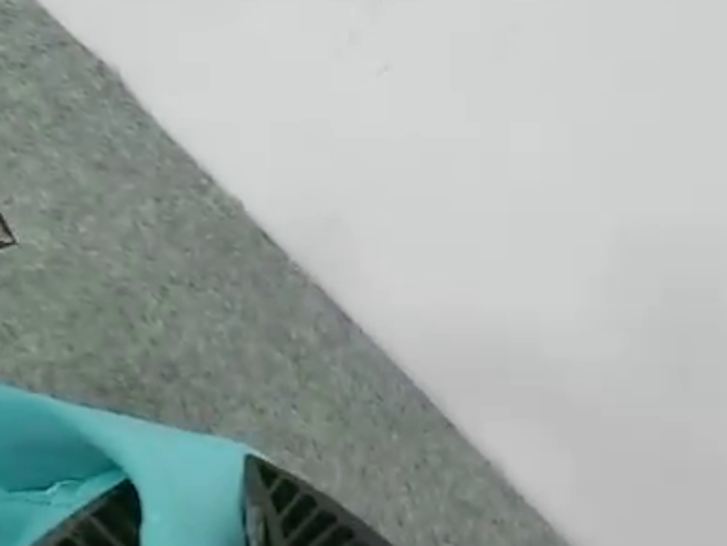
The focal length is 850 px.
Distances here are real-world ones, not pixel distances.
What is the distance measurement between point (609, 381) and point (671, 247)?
0.271ft

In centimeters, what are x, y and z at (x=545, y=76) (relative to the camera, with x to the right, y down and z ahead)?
(7.7, -8.5, 38.9)

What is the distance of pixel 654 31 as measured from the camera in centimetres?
36.0

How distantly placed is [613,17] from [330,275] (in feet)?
0.67

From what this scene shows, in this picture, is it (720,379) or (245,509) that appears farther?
(720,379)

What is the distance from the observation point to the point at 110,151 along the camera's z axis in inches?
18.42

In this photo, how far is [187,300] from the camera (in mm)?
445

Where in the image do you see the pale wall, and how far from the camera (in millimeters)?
(513, 166), 420 millimeters

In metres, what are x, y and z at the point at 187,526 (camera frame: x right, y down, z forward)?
(-0.023, 0.034, 0.111)

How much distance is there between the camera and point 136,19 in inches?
18.50

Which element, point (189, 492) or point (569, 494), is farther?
point (569, 494)

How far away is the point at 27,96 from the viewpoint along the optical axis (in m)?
0.45

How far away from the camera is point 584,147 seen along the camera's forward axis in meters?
0.40

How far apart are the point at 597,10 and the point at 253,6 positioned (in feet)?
0.55

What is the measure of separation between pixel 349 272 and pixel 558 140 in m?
0.14

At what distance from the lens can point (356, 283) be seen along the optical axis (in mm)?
492

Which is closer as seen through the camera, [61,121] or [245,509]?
[245,509]

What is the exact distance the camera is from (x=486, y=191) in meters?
0.43
